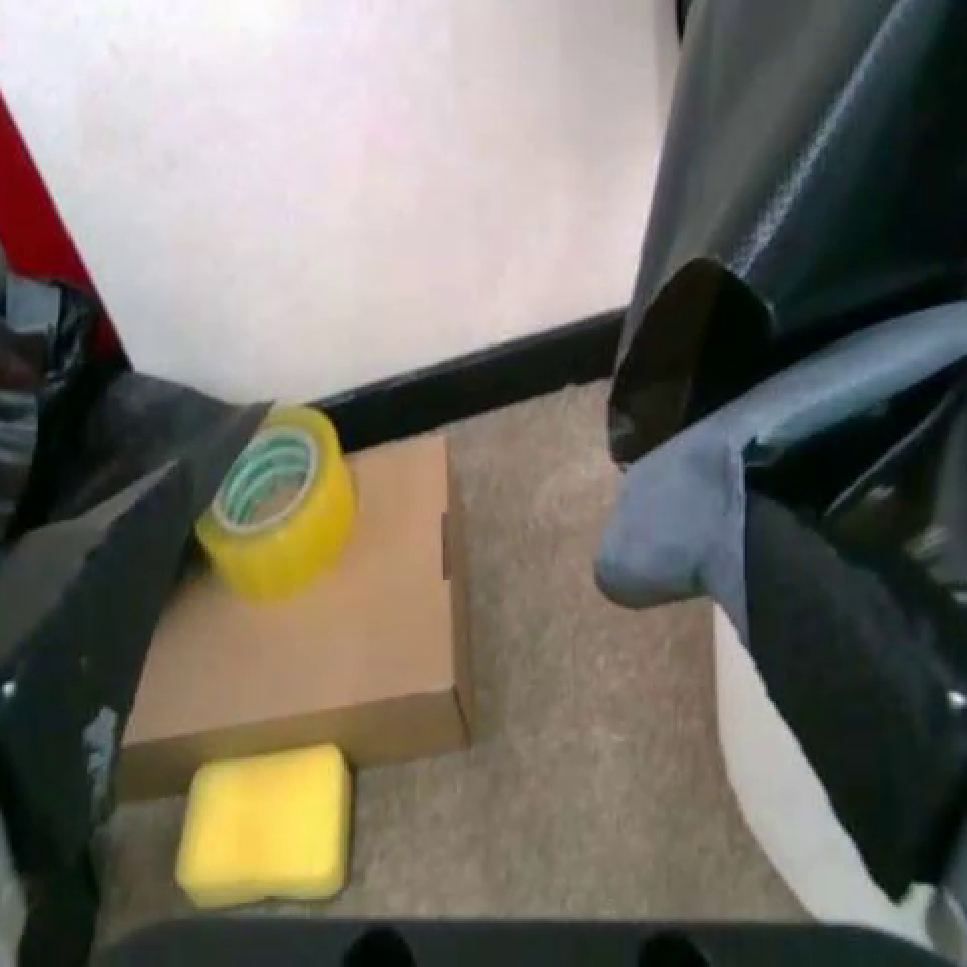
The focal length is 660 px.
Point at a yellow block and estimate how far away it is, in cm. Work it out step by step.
Position in the image: (264, 831)
Endpoints: (184, 832), (349, 820)
Apparent size = √((349 - 184)² + (832 - 820)²) = 165 px
Physical size ≈ 10.9 cm
Distance = focal length · physical size / apparent size = 660 · 10.9 / 165 = 43.6 cm
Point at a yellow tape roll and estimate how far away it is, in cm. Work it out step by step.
Position in the image: (274, 528)
Endpoints: (230, 470), (344, 546)
Apparent size = √((344 - 230)² + (546 - 470)²) = 137 px
Physical size ≈ 10.1 cm
Distance = focal length · physical size / apparent size = 660 · 10.1 / 137 = 48.7 cm
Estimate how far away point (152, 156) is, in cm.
51.2
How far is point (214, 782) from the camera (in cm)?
43.4
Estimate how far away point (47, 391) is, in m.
0.556
